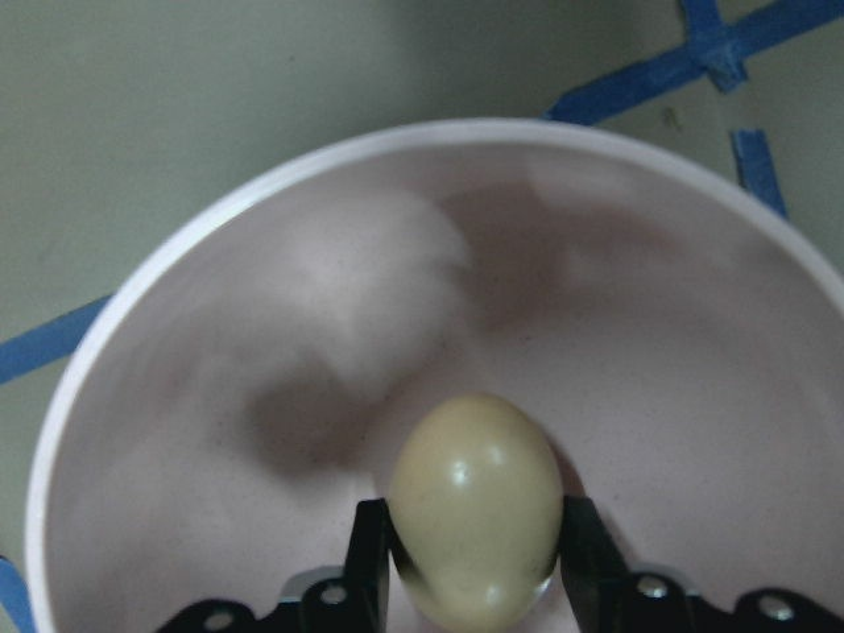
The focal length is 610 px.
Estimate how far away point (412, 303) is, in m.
0.153
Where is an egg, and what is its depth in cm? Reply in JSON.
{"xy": [476, 487], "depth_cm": 13.9}
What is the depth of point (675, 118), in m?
0.155
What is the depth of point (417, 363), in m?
0.160
